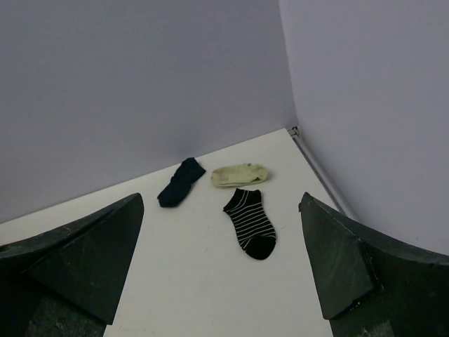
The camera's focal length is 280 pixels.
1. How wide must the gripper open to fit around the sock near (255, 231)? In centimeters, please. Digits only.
7.5
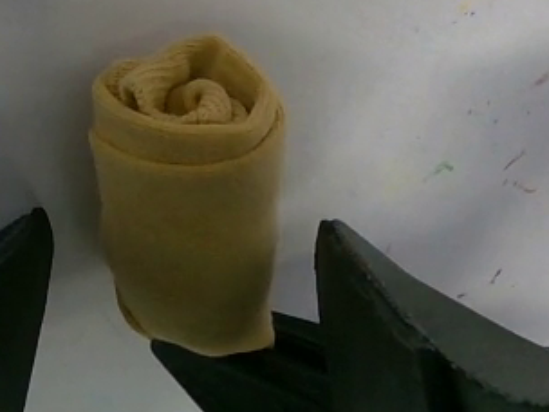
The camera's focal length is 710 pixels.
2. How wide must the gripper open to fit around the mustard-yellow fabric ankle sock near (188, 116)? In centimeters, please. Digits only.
3.6
